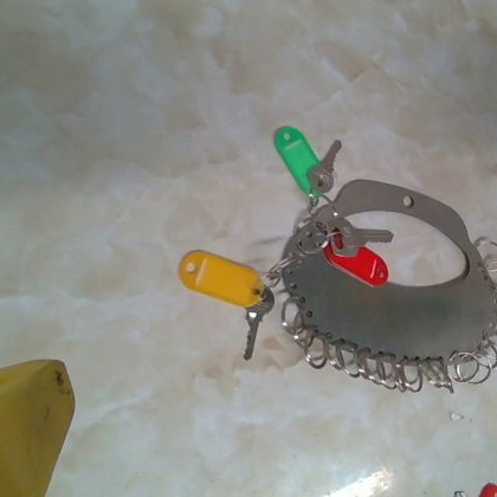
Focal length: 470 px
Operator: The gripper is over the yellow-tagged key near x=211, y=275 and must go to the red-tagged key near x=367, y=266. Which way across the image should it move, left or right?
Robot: Right
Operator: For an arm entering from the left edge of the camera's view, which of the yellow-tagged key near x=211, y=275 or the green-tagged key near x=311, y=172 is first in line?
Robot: The yellow-tagged key
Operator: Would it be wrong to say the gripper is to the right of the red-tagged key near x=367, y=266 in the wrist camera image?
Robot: Yes
